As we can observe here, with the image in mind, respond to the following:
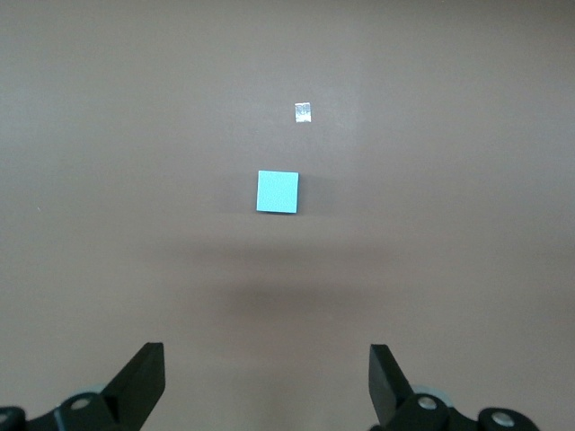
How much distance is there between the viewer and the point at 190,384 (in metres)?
0.632

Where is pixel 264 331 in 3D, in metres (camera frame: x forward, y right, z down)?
(0.614, -0.045, 0.199)

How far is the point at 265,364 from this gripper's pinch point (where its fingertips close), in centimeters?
50.1

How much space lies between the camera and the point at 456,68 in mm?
544

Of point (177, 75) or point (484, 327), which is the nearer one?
point (177, 75)

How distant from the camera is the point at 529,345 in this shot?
0.610 meters

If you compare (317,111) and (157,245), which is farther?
(157,245)

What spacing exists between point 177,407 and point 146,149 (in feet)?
1.538

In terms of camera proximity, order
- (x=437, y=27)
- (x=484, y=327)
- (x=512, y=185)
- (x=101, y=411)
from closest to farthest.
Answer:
(x=101, y=411) → (x=437, y=27) → (x=512, y=185) → (x=484, y=327)

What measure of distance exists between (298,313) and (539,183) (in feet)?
1.499

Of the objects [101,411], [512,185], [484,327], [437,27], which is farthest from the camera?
[484,327]

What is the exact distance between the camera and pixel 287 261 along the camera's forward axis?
1.953ft

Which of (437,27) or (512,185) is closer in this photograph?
(437,27)

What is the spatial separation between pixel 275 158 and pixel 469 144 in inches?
12.43

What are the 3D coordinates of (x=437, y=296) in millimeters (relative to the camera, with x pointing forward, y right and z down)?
(600, 256, 134)

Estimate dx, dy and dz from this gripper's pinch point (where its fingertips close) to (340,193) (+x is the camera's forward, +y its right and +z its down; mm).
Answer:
(413, 94, -105)

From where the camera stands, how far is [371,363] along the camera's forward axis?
14.4 centimetres

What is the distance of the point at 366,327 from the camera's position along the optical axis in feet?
2.001

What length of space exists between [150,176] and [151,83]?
0.490ft

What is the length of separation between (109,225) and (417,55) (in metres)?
0.577

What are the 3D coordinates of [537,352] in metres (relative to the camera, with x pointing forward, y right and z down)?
(0.612, 0.439, 0.236)

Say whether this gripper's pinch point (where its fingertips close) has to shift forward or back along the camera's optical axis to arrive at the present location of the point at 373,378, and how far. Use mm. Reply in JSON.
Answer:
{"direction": "back", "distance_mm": 22}

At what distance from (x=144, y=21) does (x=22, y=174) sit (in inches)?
12.79

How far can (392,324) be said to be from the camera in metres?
0.609

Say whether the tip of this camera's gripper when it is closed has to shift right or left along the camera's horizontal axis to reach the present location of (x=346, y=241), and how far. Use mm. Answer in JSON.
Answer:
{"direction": "right", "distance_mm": 105}

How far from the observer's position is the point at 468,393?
626 millimetres

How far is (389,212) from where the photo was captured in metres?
0.580
